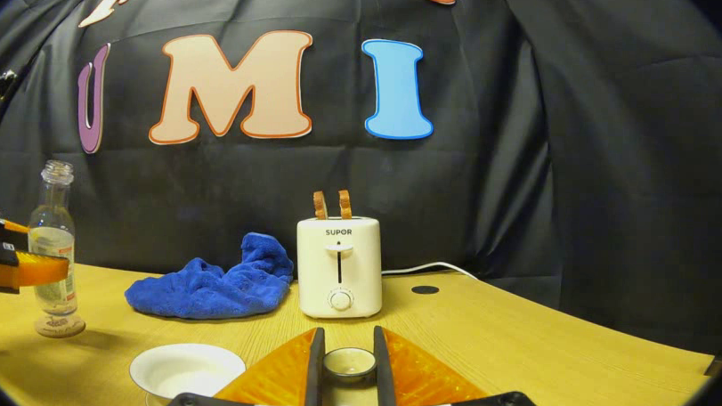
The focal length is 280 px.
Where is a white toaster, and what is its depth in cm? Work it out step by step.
Position in the image: (337, 241)
Opposite edges: (298, 269), (380, 266)
Apparent size = √((380 − 298)² + (269 − 266)²) = 82 px
Real size ≈ 12.7 cm
Depth = focal length × real size ÷ apparent size = 280 × 12.7 ÷ 82 = 43.4 cm
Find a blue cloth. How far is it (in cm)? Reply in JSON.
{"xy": [198, 292], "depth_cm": 40.7}
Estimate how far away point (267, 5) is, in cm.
58.0
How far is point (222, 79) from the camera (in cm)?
56.1
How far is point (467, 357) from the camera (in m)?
0.263
